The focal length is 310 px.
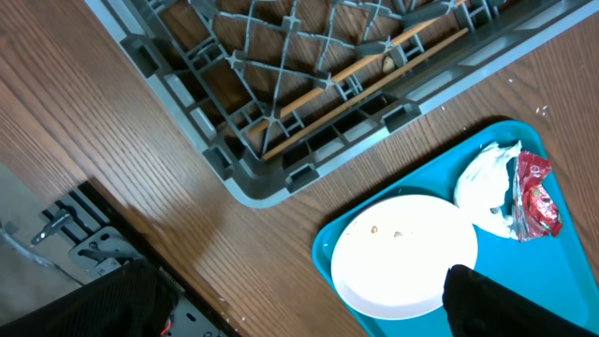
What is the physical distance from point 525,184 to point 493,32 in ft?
0.60

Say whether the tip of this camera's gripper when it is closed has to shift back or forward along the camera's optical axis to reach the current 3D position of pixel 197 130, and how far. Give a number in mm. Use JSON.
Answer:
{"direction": "forward", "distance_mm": 143}

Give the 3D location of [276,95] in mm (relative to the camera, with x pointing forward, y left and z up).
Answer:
(318, 25, 77)

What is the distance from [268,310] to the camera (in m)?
0.42

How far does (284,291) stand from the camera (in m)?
0.41

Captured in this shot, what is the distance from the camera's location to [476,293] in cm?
7.9

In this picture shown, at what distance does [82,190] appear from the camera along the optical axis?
33.9 centimetres

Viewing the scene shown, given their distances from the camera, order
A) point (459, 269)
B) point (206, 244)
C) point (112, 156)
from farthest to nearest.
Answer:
point (206, 244) > point (112, 156) > point (459, 269)

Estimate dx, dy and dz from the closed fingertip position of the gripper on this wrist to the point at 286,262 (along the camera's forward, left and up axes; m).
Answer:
(0.304, 0.017, -0.089)

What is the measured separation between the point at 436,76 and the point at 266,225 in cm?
24.9

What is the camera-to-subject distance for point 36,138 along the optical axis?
1.072 feet

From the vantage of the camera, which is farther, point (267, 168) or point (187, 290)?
point (187, 290)

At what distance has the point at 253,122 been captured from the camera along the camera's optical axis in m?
0.32

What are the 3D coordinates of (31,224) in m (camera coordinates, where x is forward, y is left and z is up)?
(0.360, 0.321, -0.066)

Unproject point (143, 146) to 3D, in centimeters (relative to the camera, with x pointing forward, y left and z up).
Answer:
(33.8, 17.5, 2.5)

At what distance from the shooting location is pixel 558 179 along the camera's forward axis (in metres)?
0.38

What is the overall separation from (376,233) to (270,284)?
157mm

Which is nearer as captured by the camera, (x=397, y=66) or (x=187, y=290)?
(x=397, y=66)

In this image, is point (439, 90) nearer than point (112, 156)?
Yes

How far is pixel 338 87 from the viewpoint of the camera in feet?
1.03

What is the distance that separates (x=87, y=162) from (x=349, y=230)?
1.035ft

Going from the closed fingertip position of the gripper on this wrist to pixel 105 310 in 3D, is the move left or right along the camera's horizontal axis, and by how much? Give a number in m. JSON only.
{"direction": "left", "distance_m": 0.046}

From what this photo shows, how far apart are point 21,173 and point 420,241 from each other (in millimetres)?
479

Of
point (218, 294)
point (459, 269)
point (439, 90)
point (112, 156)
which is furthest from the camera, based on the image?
point (218, 294)

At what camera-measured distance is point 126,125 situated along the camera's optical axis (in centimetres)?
32.9

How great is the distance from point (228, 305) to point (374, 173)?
0.875 feet

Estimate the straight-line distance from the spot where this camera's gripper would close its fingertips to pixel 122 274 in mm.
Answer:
49
